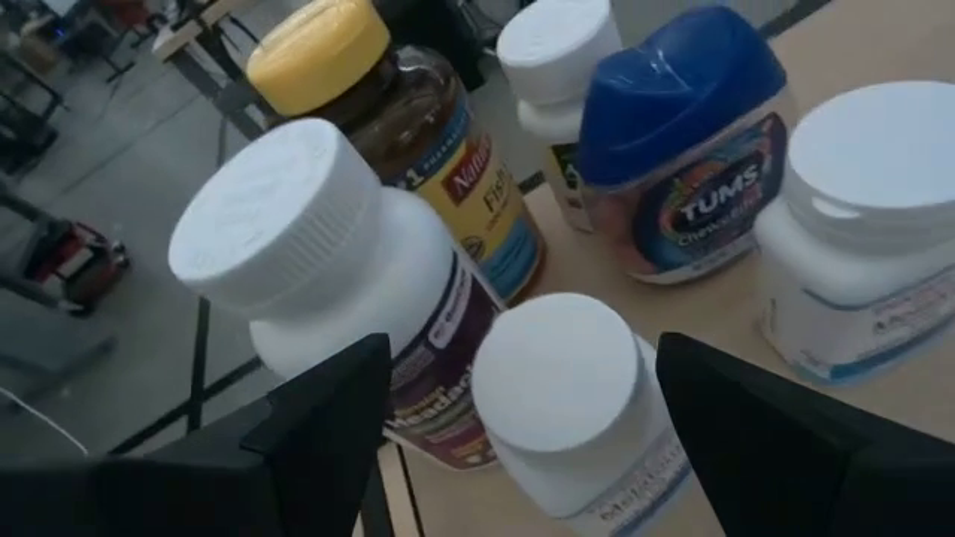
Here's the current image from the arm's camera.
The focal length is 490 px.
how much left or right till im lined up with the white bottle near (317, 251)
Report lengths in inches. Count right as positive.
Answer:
-1.8
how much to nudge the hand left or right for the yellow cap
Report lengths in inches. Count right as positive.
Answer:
-2.3
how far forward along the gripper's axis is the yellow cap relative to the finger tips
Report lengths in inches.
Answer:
2.4
